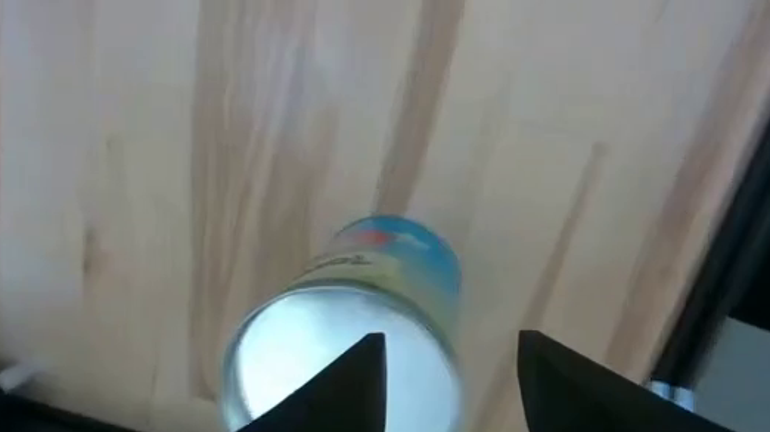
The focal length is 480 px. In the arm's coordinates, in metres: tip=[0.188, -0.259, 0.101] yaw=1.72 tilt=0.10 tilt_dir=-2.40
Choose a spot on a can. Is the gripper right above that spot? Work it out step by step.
Can: pixel (378, 286)
Going straight down, the gripper lands at: (448, 303)
Gap right in the picture ~ -0.020 m
Gap up in the picture ~ 0.008 m
Picture right, in the arm's axes = (cos(yaw), sin(yaw)) = (cos(1.72), sin(1.72)) = (-0.149, 0.989)
Picture up, in the arm's axes = (-sin(yaw), cos(yaw)) = (-0.989, -0.149)
Move = gap right * picture right + gap up * picture up = -0.020 * (-0.149, 0.989) + 0.008 * (-0.989, -0.149) = (-0.005, -0.021) m
Target = tip + move = (0.188, -0.259) + (-0.005, -0.021) = (0.183, -0.280) m
Length of the move = sqrt((-0.005)**2 + (-0.021)**2) = 0.022 m
Lined up (within 0.02 m)? 0.022 >= 0.02, so no
